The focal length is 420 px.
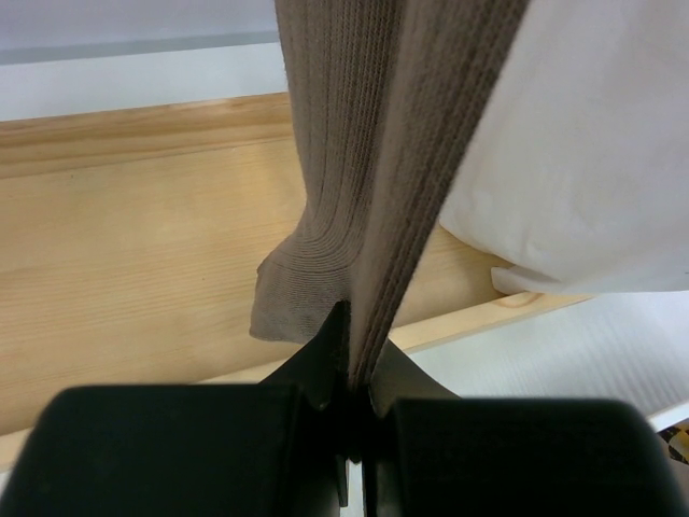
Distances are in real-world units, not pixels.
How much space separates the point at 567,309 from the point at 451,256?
121 millimetres

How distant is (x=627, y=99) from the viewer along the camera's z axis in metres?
0.256

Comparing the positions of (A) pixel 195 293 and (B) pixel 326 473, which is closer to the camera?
(B) pixel 326 473

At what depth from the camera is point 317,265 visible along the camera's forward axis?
0.157 metres

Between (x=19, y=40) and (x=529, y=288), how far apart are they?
1.691 ft

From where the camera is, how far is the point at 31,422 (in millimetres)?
277

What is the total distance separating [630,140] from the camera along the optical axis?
257 millimetres

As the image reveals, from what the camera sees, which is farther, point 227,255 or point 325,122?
point 227,255

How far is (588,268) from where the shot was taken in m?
0.286

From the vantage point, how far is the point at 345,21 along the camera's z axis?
8.4 centimetres

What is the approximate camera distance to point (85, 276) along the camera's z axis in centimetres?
31.8

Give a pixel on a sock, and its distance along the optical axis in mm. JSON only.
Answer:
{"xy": [366, 162], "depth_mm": 101}

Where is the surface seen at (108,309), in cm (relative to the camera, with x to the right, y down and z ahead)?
(-18.1, 3.8, 31.2)

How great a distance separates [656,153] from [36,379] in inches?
16.67

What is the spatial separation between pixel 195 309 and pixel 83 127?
16.3cm

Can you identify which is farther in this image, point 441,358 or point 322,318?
point 441,358

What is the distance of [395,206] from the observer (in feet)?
0.248

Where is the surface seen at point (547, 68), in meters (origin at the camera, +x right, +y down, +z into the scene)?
(0.138, -0.133, 0.292)
